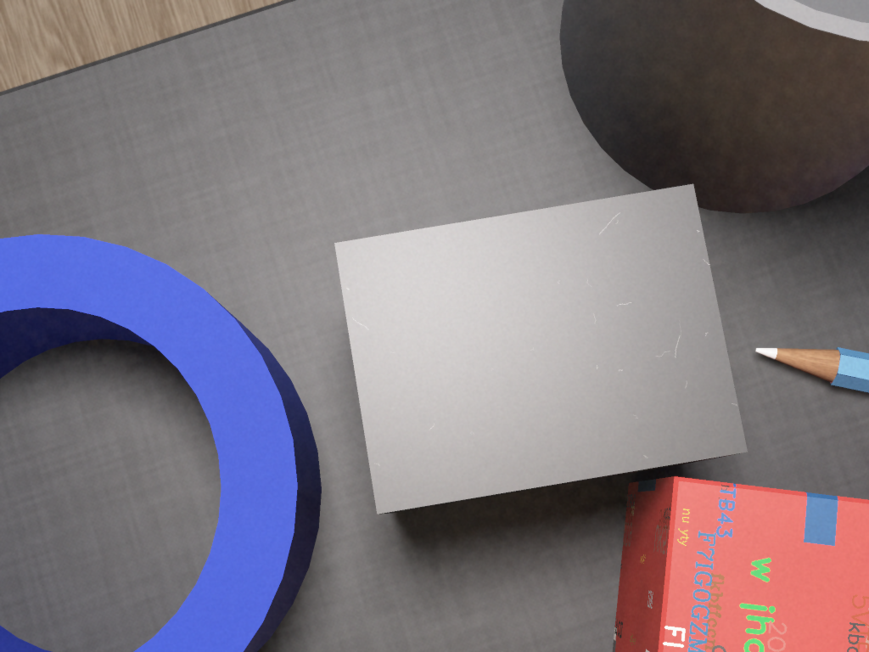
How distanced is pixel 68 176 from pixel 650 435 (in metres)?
0.16

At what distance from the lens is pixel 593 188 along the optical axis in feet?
1.01

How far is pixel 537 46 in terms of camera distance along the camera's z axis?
313 millimetres

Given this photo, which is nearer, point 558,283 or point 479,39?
point 558,283

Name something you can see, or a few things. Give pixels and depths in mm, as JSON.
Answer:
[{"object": "block", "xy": [538, 349], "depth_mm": 237}]

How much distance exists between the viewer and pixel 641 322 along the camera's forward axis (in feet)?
0.78

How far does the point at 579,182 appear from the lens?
1.011 feet

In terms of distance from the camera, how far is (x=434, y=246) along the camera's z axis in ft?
0.79

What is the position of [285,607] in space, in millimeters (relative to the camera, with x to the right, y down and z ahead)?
(-34, 63, 279)

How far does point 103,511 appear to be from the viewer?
0.977 feet

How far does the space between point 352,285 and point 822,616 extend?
0.355 feet

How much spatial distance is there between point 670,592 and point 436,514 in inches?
3.06

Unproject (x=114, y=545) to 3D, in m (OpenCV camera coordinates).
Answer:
(-0.076, 0.052, 0.296)

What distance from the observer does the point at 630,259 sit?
23.9 cm

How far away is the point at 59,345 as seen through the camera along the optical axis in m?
0.30

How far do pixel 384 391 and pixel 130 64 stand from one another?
0.13m

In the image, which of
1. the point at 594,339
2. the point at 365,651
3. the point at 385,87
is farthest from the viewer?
the point at 385,87

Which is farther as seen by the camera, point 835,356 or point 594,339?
point 835,356
